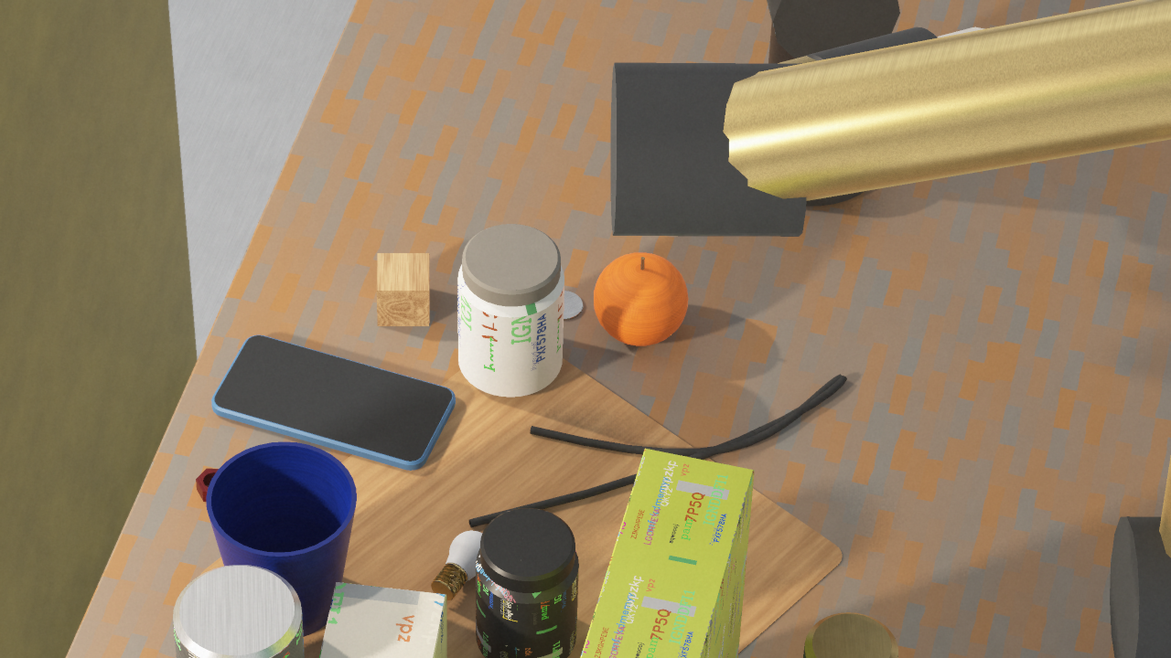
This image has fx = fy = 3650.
Question: Can you tell if the point at (198, 347) is closer to the camera than the cup at pixel (286, 518)?
Answer: nope

Question: Would you say the point at (701, 649) or the point at (852, 36) is farther from the camera?
Answer: the point at (852, 36)

Question: What's the depth to the bulb at pixel (458, 565)? No need to be exact.
Answer: 2.2 meters

Question: what is distance between the cup at pixel (286, 518) and the jar at pixel (526, 587)
No need to be exact.
Answer: 0.2 meters

Question: Now find how far the point at (94, 201) is from the point at (701, 649). No need to be exact.
Answer: 1.1 meters

Question: Looking at this photo, what's the depth of the jar at pixel (526, 587)? No need to be exact.
Answer: 2.1 meters

Question: Out of the point at (94, 201) and the point at (828, 292), which one is the farther away?
Answer: the point at (94, 201)

